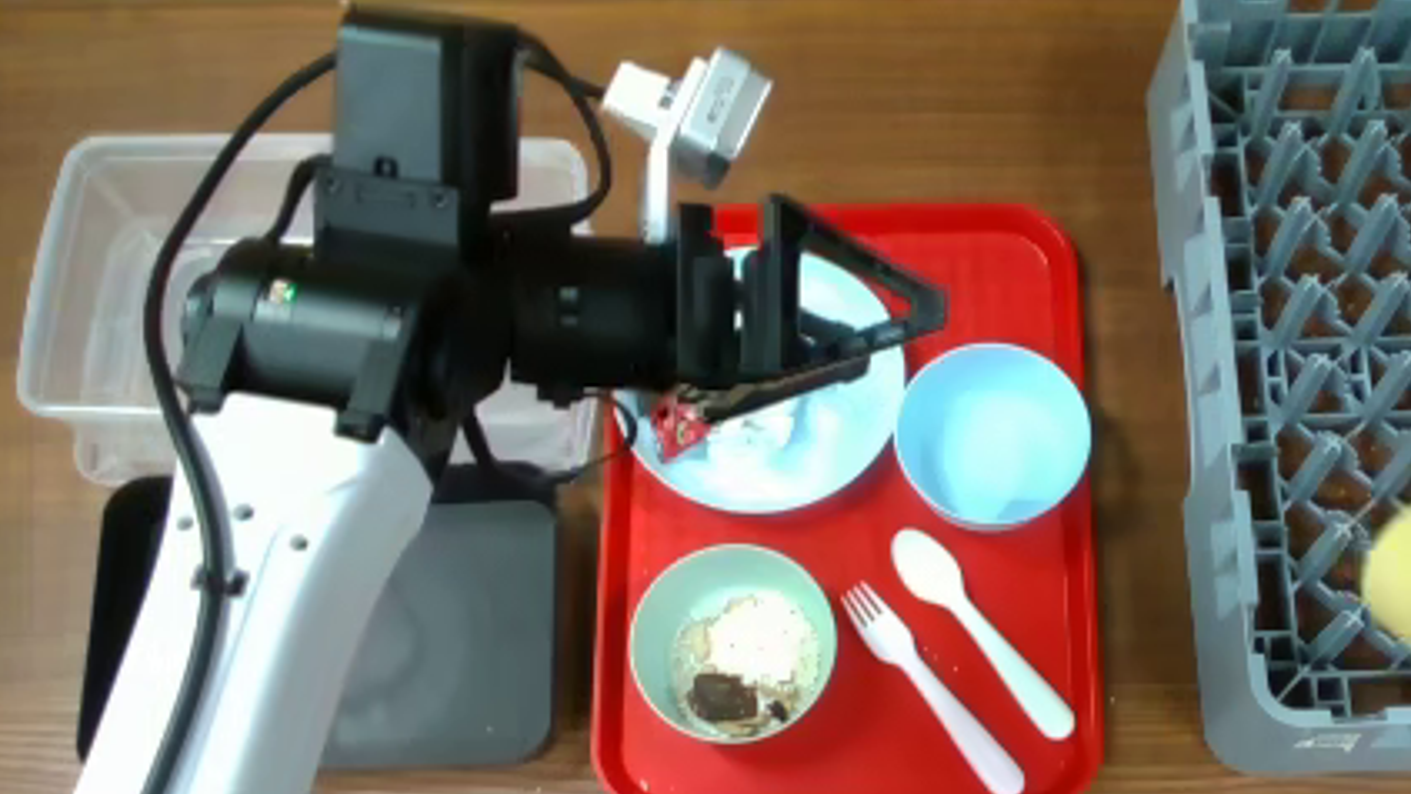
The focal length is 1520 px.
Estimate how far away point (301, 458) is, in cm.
44.4
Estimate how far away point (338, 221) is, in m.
0.51
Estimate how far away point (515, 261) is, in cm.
54.0
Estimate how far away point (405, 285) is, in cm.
46.4
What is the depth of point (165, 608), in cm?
43.0
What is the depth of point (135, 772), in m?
0.41
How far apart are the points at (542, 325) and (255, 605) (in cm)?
16.0
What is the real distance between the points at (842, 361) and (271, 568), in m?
0.21
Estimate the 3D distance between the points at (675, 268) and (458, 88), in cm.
9.2
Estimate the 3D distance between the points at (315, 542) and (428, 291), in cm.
8.6
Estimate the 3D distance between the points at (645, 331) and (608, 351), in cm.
1.5
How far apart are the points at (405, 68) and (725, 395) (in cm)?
14.9
